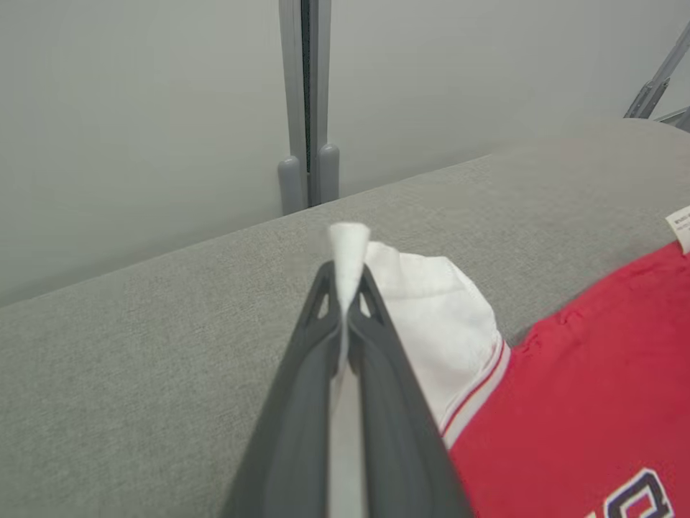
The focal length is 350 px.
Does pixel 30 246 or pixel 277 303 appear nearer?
pixel 277 303

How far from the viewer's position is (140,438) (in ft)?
0.645

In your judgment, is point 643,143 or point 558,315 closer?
point 558,315

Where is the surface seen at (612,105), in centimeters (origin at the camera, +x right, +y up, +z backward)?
(70.1, 40.3, -87.9)

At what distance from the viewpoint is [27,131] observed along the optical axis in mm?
384

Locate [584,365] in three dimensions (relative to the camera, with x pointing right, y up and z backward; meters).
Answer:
(0.153, -0.068, -0.221)

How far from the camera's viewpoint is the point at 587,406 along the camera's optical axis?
0.673 feet

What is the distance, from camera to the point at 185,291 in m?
0.264

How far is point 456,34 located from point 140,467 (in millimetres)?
656

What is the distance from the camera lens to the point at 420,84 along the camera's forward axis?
23.06 inches

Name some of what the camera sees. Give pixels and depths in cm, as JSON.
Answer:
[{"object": "grey upright post", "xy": [320, 101], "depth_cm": 53.5}]

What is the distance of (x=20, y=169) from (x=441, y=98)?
2.069ft

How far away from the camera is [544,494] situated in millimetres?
178

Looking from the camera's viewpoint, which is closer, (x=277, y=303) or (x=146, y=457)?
(x=146, y=457)

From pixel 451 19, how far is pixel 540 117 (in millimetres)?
398

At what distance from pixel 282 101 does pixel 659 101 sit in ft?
3.563

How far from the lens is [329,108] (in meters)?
0.550

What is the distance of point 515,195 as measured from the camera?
0.332m
